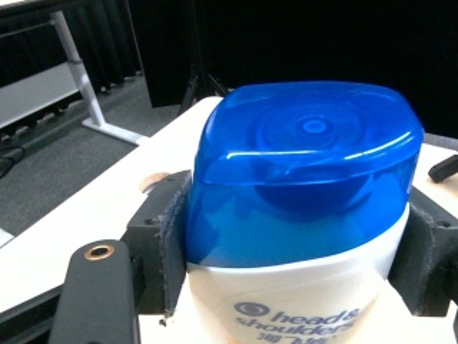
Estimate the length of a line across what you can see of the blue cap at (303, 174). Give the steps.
Actual span ≈ 4.8 cm
Endpoints: (193, 174), (411, 174)
Apparent span = 411 - 193 = 218 px
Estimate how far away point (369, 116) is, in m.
0.071
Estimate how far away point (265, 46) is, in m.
1.164
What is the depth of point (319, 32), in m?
1.019
